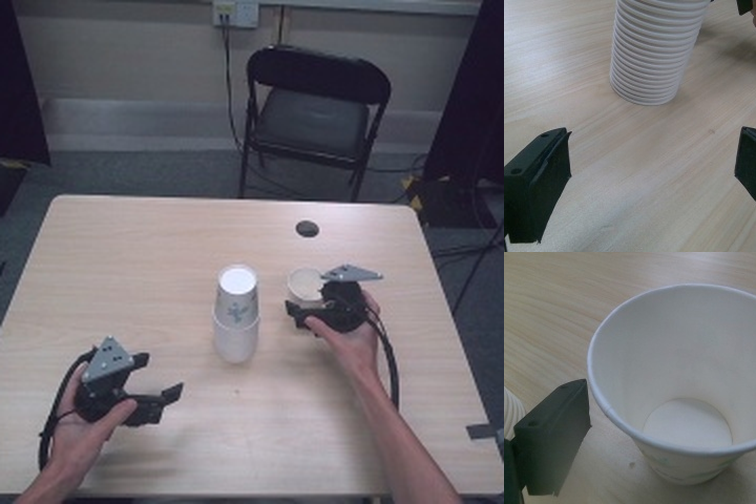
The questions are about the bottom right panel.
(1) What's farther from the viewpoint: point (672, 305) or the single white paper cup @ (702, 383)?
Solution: single white paper cup @ (702, 383)
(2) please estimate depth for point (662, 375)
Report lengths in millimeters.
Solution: 111
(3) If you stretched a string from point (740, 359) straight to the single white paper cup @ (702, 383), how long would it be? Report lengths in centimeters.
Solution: 3.2
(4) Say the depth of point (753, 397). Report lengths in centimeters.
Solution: 8.5
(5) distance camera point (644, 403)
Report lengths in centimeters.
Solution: 11.8
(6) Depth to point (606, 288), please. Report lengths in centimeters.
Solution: 25.4
